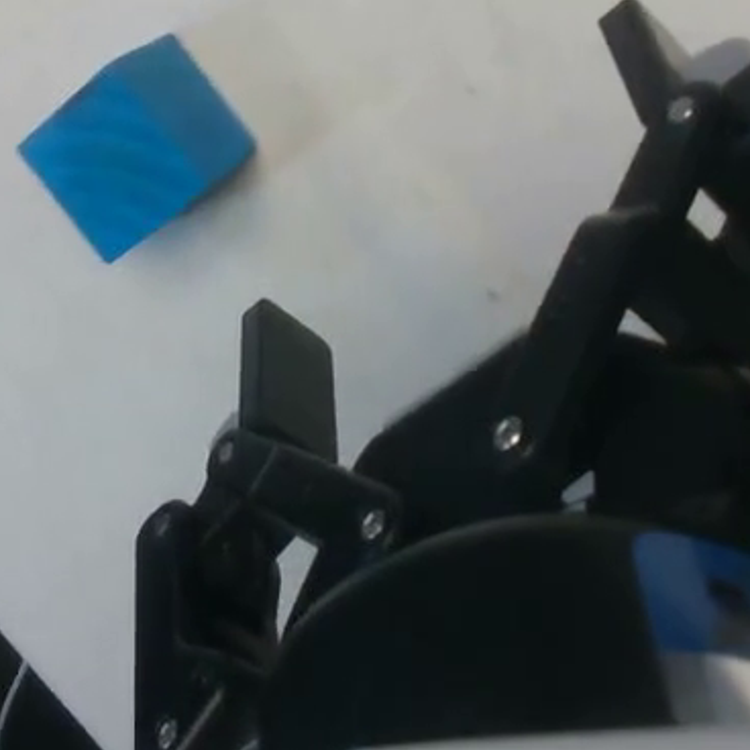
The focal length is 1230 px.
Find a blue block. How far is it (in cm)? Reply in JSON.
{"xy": [147, 135], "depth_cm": 38.9}
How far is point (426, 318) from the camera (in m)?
0.437
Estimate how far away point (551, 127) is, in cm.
39.5
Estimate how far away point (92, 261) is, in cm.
47.6
